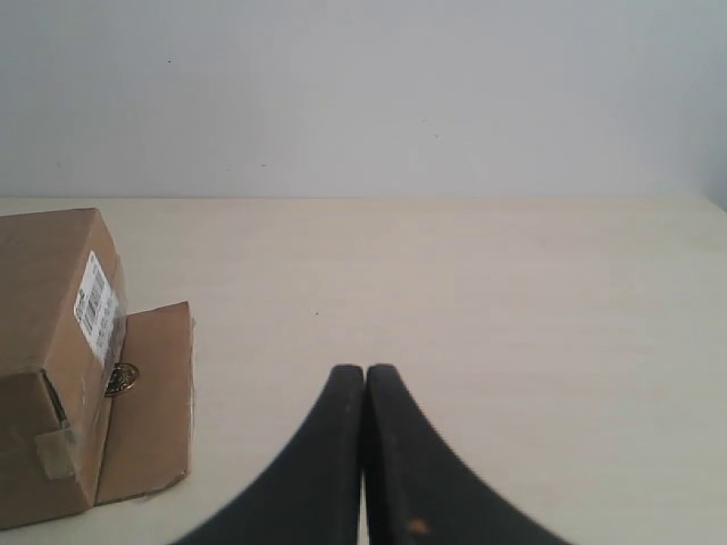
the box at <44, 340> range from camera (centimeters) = 28
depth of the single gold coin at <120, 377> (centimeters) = 40
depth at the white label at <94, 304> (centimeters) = 35
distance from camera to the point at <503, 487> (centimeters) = 33
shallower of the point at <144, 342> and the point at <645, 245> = point at <144, 342>
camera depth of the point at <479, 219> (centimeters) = 63
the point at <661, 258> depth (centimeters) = 56
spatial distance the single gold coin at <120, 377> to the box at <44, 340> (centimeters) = 13
